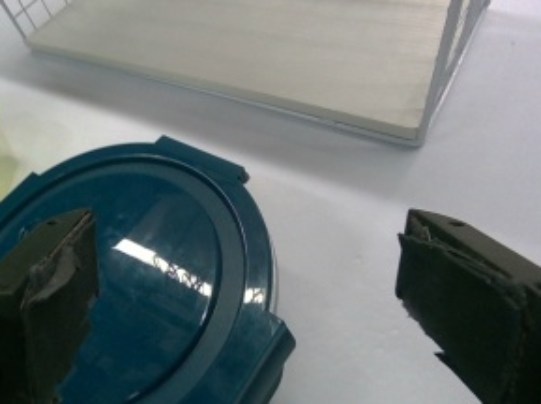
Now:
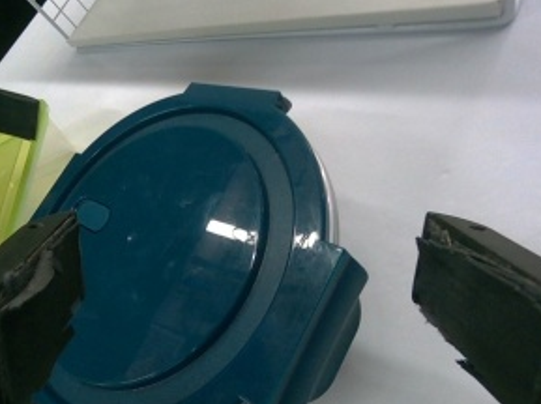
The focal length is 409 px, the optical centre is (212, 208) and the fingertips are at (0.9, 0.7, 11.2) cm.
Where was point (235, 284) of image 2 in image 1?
[184, 334]
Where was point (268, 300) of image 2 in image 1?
[214, 354]
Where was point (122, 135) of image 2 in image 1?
[87, 167]
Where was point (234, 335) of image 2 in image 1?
[179, 383]
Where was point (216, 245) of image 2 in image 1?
[170, 295]
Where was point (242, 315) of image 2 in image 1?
[187, 364]
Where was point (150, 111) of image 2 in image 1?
[119, 151]
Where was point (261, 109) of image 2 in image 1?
[225, 178]
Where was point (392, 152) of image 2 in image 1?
[317, 230]
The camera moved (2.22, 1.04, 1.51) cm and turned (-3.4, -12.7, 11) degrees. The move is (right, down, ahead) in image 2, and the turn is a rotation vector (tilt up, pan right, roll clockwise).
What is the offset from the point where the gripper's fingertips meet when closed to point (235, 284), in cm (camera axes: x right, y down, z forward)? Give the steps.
Same point in image 1: (184, 334)
Lens distortion: small
Without the rotation = (184, 334) rotated by (3.4, 12.7, -11) degrees = (297, 304)
Parallax in x = 297 - 235 = 62 px
Pixels from centre = 297 - 212 = 85 px
Depth = (focal length * move right - pixels from centre * move ahead) / parallax = (409 * 2.22 - 85 * 1.51) / 62 = (907.98 - 128.35) / 62 = 779.63 / 62 = 12.6 cm
Right of the camera = (x - centre x) * depth / focal length = (235 - 212) * 12.6 / 409 = 0.7 cm
Down from the camera = (y - centre y) * depth / focal length = (284 - 208) * 12.6 / 409 = 2.3 cm
Offset = (right, down, depth) - fingertips = (0.7, 2.3, 12.6) - (0.9, 0.7, 11.2) = (-0.2, 1.6, 1.4) cm
If I closed now, would that point be between the fingertips? no
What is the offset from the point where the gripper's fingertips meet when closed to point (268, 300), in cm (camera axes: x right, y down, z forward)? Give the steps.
Same point in image 1: (214, 354)
Lens distortion: small
Without the rotation = (214, 354) rotated by (3.4, 12.7, -11) degrees = (331, 320)
Parallax in x = 331 - 268 = 63 px
Pixels from centre = 331 - 212 = 119 px
Depth = (focal length * move right - pixels from centre * move ahead) / parallax = (409 * 2.22 - 119 * 1.51) / 63 = (907.98 - 179.69) / 63 = 728.29 / 63 = 11.6 cm
Right of the camera = (x - centre x) * depth / focal length = (268 - 212) * 11.6 / 409 = 1.6 cm
Down from the camera = (y - centre y) * depth / focal length = (300 - 208) * 11.6 / 409 = 2.6 cm
Offset = (right, down, depth) - fingertips = (1.6, 2.6, 11.6) - (0.9, 0.7, 11.2) = (0.7, 1.9, 0.4) cm
If I closed now, would that point be between the fingertips? no
